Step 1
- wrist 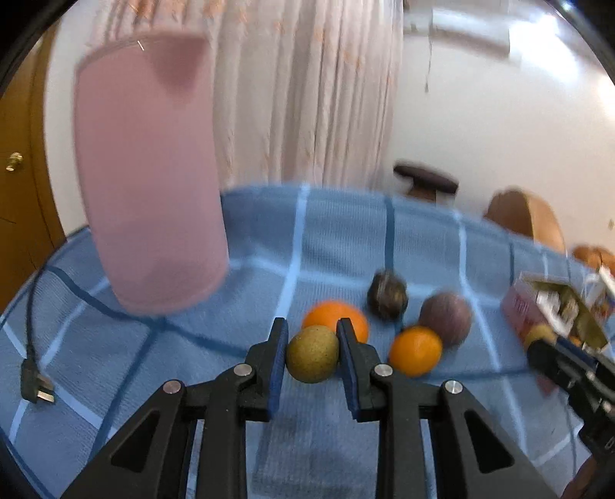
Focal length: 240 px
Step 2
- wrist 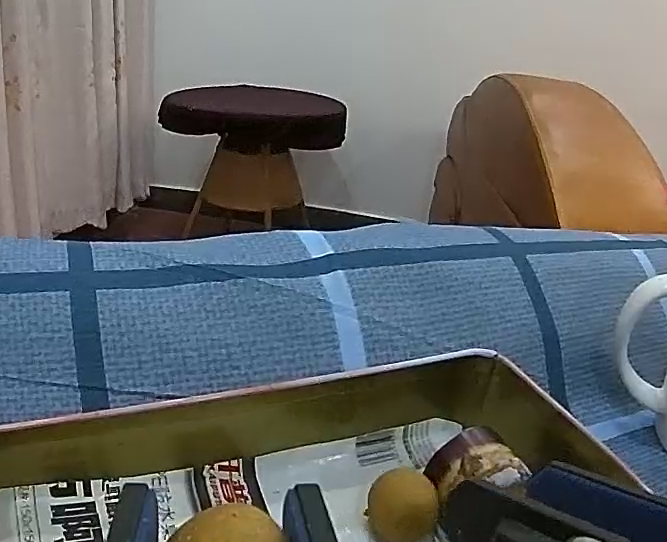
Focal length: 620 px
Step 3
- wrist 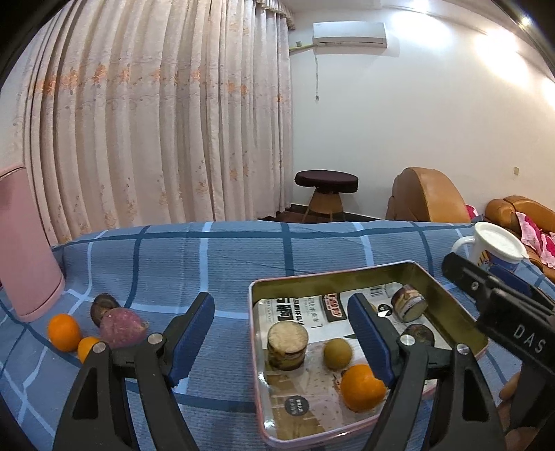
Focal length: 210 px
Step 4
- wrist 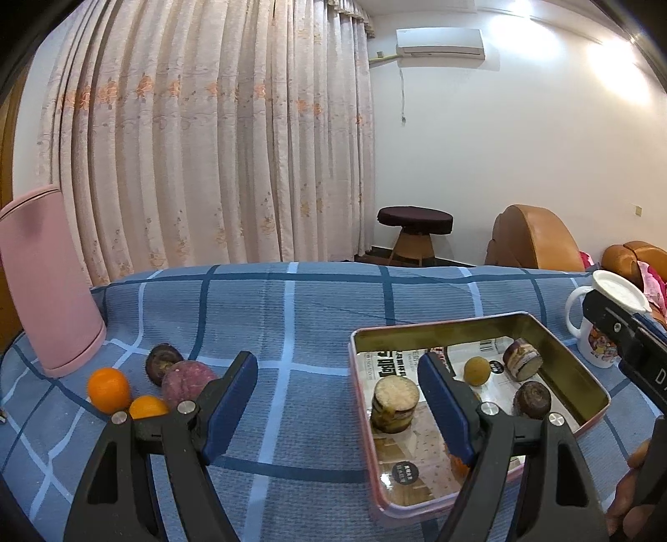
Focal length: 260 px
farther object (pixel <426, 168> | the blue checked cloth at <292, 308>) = pixel <426, 168>
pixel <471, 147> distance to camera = 1.816 meters
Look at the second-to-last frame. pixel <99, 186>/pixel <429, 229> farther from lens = pixel <99, 186>
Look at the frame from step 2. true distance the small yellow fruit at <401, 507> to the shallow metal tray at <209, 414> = 0.071 meters
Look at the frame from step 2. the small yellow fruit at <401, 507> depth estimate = 0.193 meters
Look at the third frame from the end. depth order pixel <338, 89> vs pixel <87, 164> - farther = pixel <338, 89>
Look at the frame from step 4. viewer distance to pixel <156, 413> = 0.141 meters
